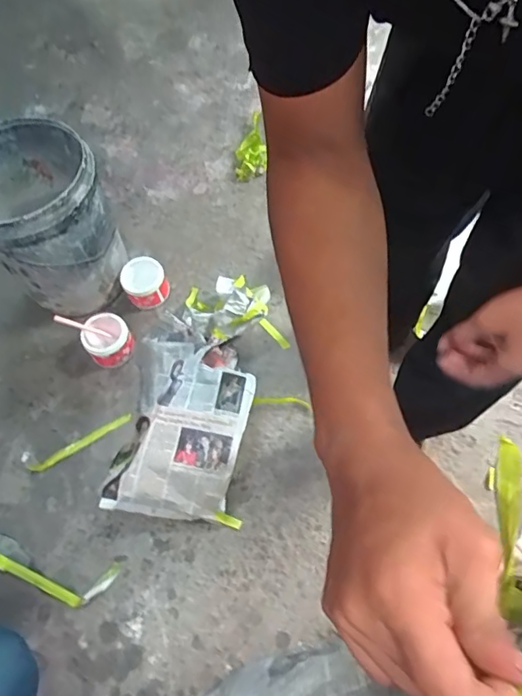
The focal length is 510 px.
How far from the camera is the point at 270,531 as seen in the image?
1.045 metres

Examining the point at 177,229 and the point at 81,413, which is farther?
the point at 177,229

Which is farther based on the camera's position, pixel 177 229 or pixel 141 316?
pixel 177 229

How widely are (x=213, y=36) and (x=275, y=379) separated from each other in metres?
1.323

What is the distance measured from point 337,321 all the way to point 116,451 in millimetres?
949

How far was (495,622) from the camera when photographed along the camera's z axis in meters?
0.219

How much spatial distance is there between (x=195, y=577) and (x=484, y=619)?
89.6cm

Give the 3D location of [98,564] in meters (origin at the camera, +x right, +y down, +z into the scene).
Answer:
(-0.333, 0.442, 1.039)

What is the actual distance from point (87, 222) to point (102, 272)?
6.33 inches

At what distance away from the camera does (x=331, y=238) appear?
340 mm

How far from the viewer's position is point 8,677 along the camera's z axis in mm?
690

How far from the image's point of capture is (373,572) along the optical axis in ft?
0.703

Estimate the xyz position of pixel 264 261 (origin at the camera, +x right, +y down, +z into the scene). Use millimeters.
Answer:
(10, -231, 1353)

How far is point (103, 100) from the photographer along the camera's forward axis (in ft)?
5.549

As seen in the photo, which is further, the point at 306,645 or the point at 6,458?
the point at 6,458

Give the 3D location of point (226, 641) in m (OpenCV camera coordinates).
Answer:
(-0.065, 0.554, 0.956)

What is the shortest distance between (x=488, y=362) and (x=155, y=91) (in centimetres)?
156.7

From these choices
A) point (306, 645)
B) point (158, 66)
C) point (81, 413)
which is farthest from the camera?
point (158, 66)

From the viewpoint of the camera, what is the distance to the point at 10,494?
1130 millimetres

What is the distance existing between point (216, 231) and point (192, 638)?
0.994 m

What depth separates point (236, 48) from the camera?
173.3 cm

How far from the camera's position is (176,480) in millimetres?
1029

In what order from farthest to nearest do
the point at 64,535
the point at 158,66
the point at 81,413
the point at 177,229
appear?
the point at 158,66 → the point at 177,229 → the point at 81,413 → the point at 64,535
